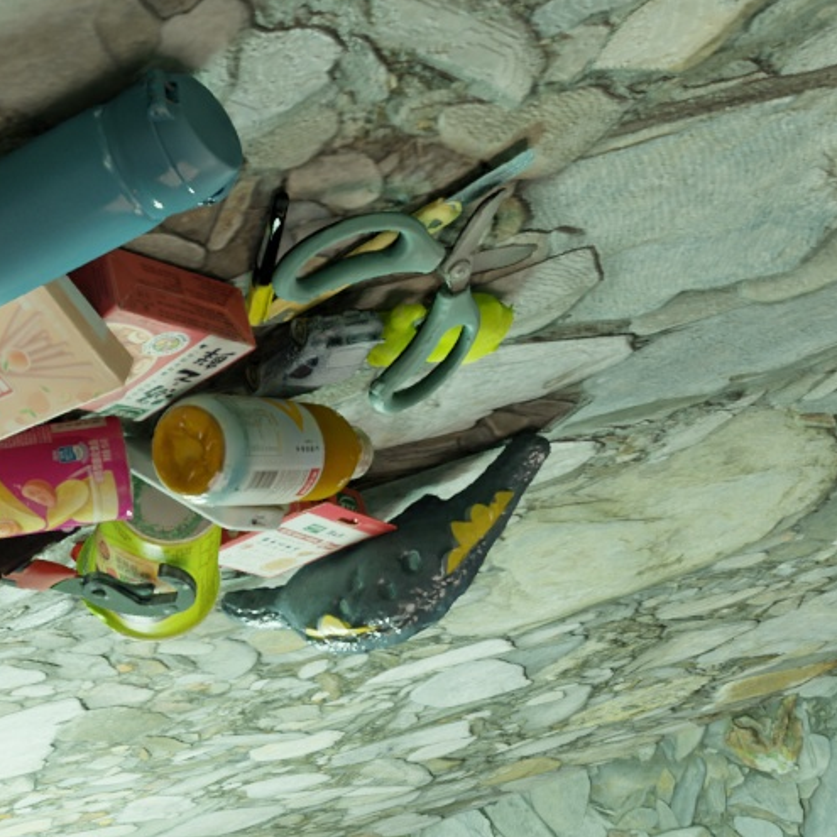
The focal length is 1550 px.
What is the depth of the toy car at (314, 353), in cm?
97.5
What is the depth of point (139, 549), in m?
1.078
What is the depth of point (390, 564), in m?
1.256
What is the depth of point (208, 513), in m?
1.023
